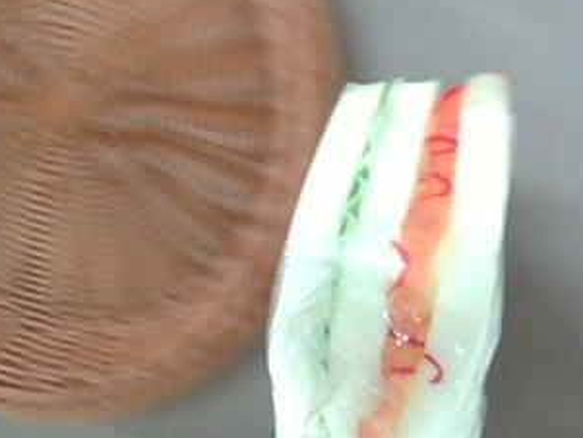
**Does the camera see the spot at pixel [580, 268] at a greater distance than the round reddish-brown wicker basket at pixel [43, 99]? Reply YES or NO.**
NO

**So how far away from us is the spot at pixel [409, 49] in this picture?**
The range from the camera to the spot at pixel [409, 49] is 352mm.

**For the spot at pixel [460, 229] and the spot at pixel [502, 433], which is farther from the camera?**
Checking the spot at pixel [460, 229] against the spot at pixel [502, 433], the farther from the camera turns out to be the spot at pixel [502, 433].

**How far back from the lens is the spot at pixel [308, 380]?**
The range from the camera to the spot at pixel [308, 380] is 153mm.

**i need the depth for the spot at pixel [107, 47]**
The z-distance from the camera to the spot at pixel [107, 47] is 388mm.

